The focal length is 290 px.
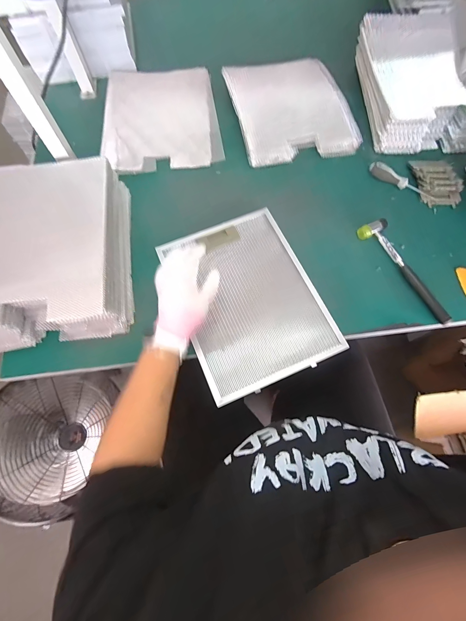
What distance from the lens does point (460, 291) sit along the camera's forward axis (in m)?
0.572

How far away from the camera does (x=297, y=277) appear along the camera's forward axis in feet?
1.898

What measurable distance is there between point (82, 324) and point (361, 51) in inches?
35.72

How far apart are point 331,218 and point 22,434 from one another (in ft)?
3.329

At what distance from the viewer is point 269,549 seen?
23.1 centimetres

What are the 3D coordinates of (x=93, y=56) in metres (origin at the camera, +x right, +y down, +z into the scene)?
(-0.358, -0.653, 0.749)

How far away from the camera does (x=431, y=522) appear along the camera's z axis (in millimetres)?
227

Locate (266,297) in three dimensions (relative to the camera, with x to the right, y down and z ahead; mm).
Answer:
(67, -26, 573)

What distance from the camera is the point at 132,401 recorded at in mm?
394

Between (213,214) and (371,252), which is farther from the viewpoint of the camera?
(213,214)

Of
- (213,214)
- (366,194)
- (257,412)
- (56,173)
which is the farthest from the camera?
(257,412)

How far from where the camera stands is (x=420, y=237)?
2.028 feet

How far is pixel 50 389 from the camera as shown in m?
0.870

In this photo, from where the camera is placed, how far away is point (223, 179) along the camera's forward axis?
709mm

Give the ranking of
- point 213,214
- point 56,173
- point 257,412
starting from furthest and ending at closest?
1. point 257,412
2. point 213,214
3. point 56,173

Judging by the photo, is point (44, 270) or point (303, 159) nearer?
point (44, 270)

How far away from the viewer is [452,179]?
645 mm

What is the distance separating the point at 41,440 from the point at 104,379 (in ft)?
0.855

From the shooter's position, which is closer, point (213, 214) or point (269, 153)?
point (269, 153)

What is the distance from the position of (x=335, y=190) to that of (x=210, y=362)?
0.485 m

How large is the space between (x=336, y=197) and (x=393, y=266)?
0.205 metres

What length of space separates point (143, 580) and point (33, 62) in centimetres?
105.6

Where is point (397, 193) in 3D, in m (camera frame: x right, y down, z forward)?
(0.369, -0.262, 0.654)
